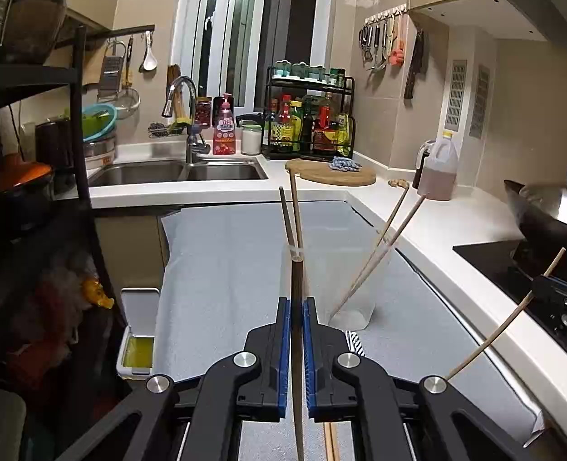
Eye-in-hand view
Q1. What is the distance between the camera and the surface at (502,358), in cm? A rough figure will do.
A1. Close to 31 cm.

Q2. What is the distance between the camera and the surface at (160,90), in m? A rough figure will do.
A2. Close to 1.08 m.

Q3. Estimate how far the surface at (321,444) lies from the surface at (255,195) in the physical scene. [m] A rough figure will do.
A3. Roughly 0.68 m in a straight line.

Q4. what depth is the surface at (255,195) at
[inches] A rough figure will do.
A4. Estimated at 32 in.

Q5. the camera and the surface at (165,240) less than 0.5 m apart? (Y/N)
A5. N

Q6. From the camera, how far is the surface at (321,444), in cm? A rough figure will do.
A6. Depth: 24 cm.

